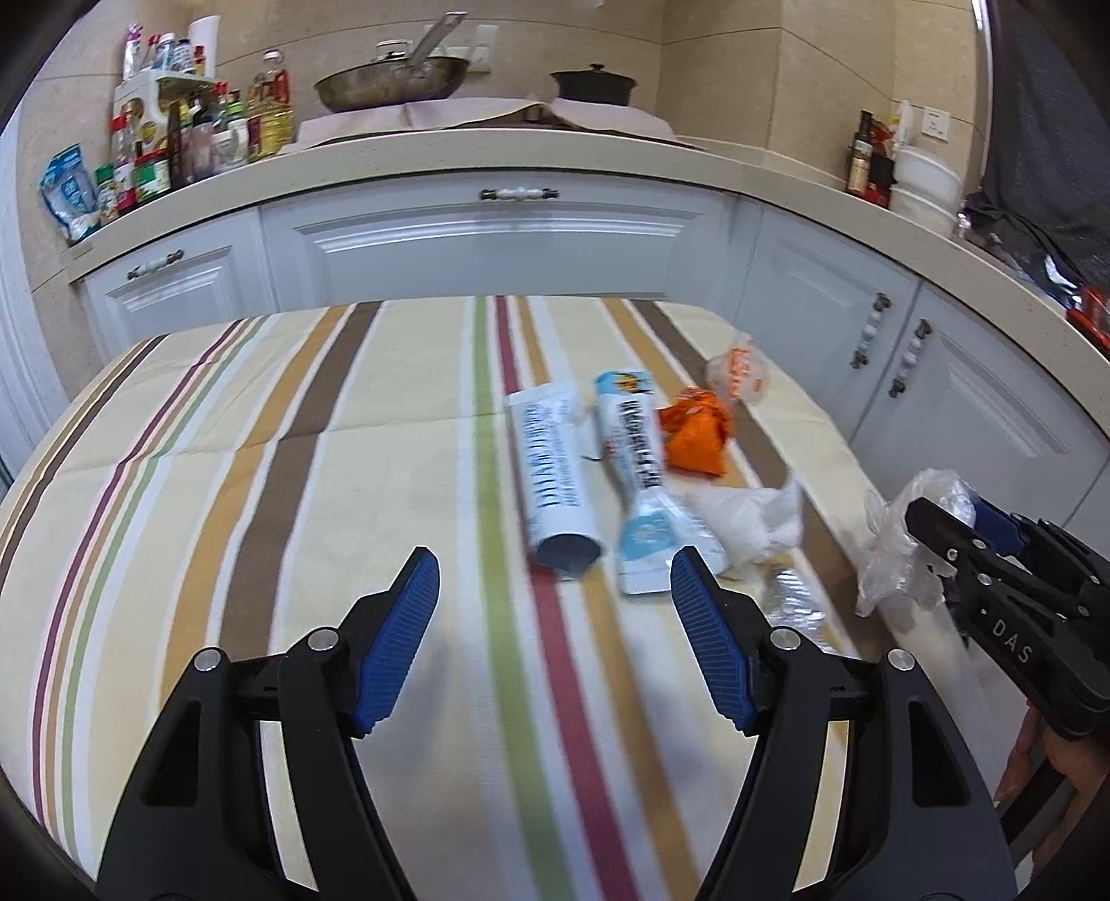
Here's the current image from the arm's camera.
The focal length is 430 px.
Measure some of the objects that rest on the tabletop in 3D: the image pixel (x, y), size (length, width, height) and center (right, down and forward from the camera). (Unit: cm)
blue white plastic wrapper: [562, 529]; [12.3, 3.8, 3.2]; [-0.4, 0.6, 21.0] cm

